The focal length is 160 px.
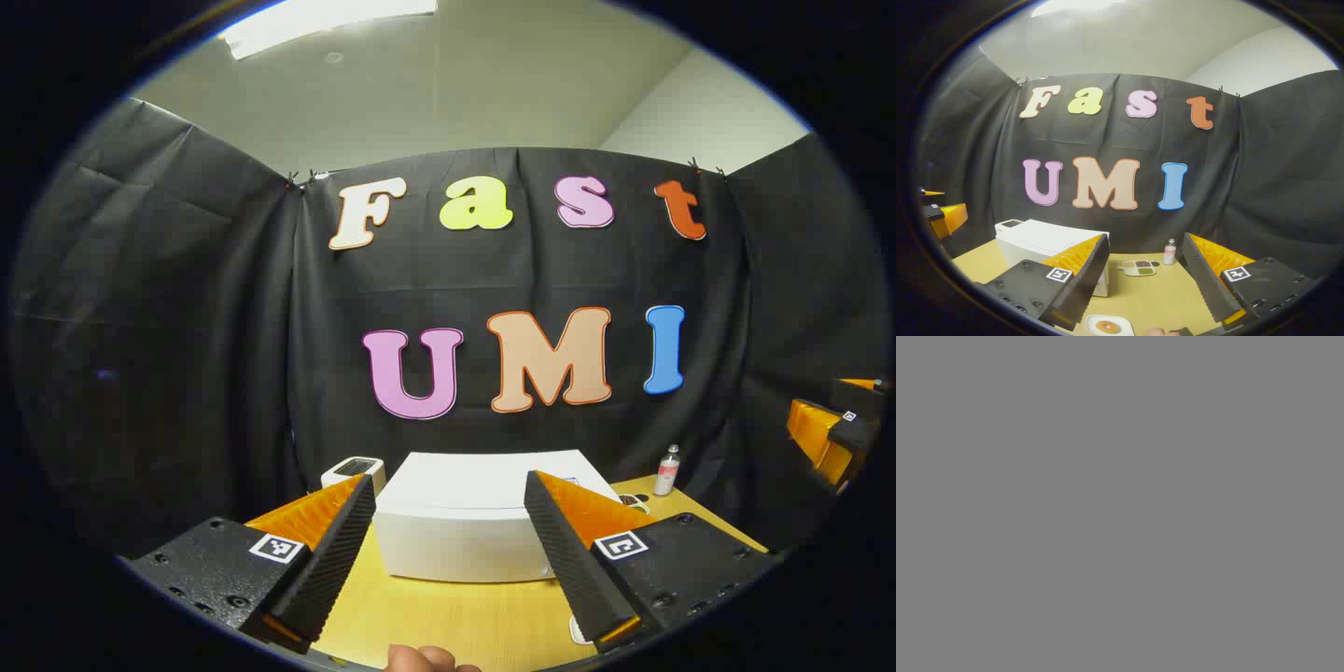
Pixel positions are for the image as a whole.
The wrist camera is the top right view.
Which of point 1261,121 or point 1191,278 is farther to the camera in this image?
point 1261,121

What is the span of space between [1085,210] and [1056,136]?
20.52 inches

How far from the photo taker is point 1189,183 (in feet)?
2.781

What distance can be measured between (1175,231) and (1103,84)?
3.867 feet

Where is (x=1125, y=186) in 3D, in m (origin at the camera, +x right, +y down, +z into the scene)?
(0.030, 0.113, 0.838)

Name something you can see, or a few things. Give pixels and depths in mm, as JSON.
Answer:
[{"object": "small bottle", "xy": [1169, 252], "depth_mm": 670}, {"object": "white divided dish", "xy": [1138, 267], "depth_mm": 639}, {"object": "microwave oven", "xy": [1046, 241], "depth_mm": 498}]

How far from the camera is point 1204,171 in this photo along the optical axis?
2.776 feet

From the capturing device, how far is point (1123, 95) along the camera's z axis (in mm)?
878

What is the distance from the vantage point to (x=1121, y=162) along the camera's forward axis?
33.24 inches

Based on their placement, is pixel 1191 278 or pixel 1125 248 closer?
pixel 1191 278

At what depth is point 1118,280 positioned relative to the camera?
0.544 m

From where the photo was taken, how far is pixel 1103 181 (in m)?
0.840

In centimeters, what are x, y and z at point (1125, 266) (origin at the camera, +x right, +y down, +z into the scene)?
(0.1, 57.7, 64.7)

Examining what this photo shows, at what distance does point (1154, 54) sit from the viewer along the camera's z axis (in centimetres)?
149.9

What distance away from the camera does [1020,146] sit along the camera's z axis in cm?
85.8

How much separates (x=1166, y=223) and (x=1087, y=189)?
520 millimetres

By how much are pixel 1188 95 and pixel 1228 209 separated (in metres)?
0.937

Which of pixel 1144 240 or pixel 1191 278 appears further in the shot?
pixel 1144 240
